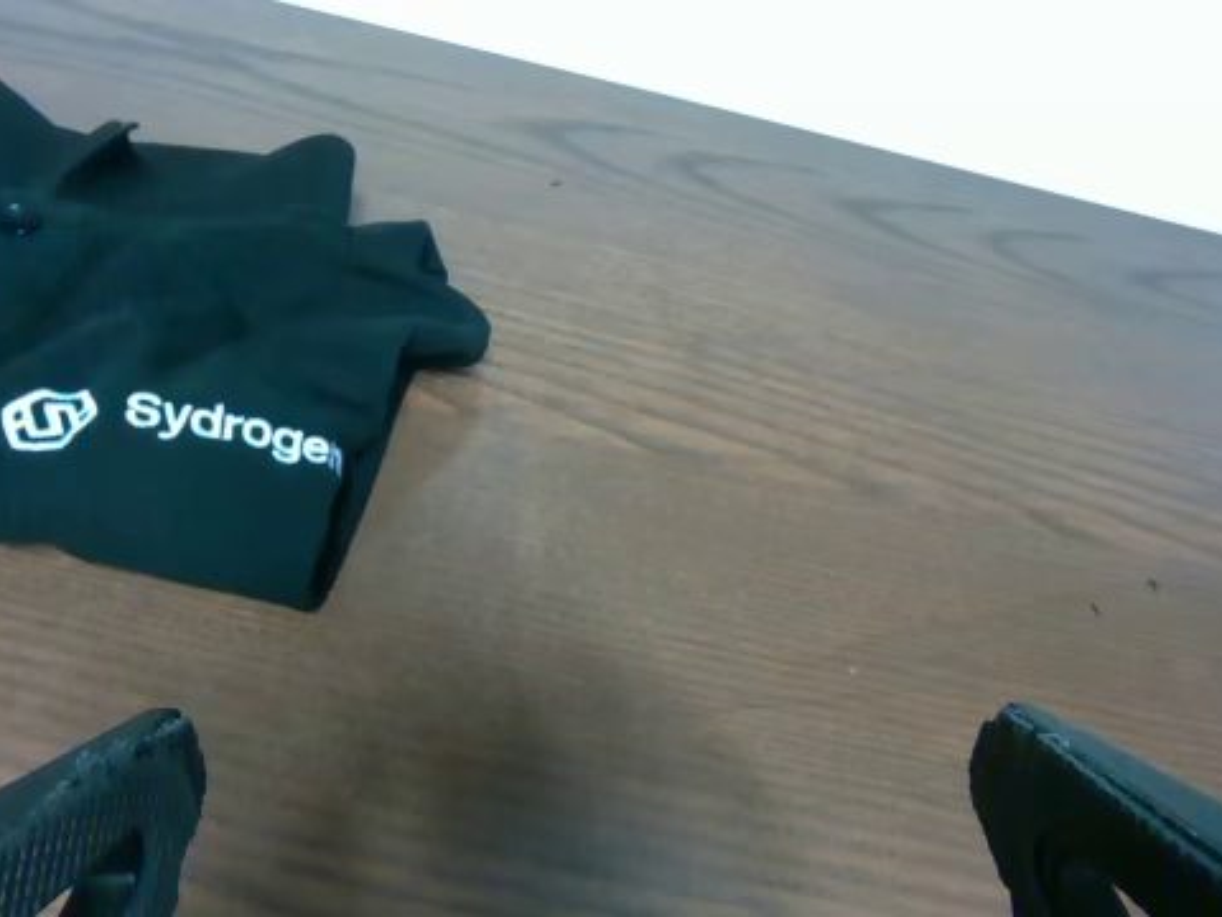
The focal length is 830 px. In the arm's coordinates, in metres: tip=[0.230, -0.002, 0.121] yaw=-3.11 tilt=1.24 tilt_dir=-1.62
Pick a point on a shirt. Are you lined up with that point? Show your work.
Shirt: pixel (75, 332)
Where the gripper would land if it went straight down: below the image
Error right in the image ≈ -0.136 m
Error up in the image ≈ 0.155 m
Image right, in the arm's axes = (cos(yaw), sin(yaw)) = (cos(-3.11), sin(-3.11)) = (-1.000, -0.032)
Image up, in the arm's axes = (-sin(yaw), cos(yaw)) = (0.032, -1.000)
Move = error right × image right + error up × image up = -0.136 × (-1.000, -0.032) + 0.155 × (0.032, -1.000) = (0.141, -0.151) m
Target = tip + move = (0.230, -0.002) + (0.141, -0.151) = (0.371, -0.153) m
Length of the move = √(0.141² + (-0.151)²) = 0.207 m
Lined up (within 0.02 m)? 0.207 ≥ 0.02, so no
